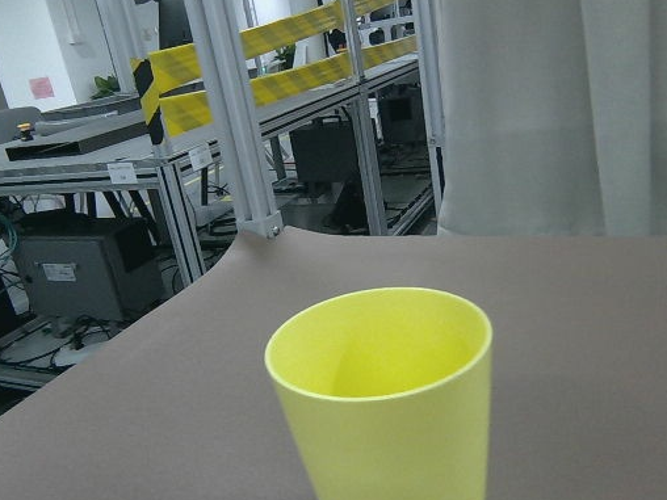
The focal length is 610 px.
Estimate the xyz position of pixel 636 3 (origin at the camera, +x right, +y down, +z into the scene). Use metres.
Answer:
(0.431, -0.352, 0.860)

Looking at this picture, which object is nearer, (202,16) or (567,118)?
(202,16)

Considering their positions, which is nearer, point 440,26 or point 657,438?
point 657,438

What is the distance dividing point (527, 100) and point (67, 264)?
170.1cm

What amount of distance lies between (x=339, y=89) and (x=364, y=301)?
201.8cm

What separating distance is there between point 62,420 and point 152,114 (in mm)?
1118

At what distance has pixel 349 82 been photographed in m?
2.308

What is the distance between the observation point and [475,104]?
1.043 m

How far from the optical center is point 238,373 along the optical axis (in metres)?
0.396

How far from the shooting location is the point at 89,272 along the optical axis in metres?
2.103

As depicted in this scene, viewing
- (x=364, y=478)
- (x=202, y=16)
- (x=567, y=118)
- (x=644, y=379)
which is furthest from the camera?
(x=567, y=118)

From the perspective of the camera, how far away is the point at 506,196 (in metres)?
1.081

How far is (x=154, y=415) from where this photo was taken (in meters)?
0.367

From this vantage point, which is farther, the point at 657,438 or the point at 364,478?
the point at 657,438

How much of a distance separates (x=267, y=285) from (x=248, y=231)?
0.314 ft

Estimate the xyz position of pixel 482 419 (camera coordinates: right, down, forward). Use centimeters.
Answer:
(5.0, 5.7, 20.5)

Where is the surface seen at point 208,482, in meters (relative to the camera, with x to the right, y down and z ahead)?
(-0.062, 0.114, 0.301)

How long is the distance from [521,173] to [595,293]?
684mm

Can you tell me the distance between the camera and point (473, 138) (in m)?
1.065

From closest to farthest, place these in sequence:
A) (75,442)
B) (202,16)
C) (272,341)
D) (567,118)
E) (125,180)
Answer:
(272,341) → (75,442) → (202,16) → (567,118) → (125,180)

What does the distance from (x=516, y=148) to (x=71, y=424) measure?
2.851ft

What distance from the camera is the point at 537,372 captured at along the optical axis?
1.107ft

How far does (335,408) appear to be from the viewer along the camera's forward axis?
7.25 inches
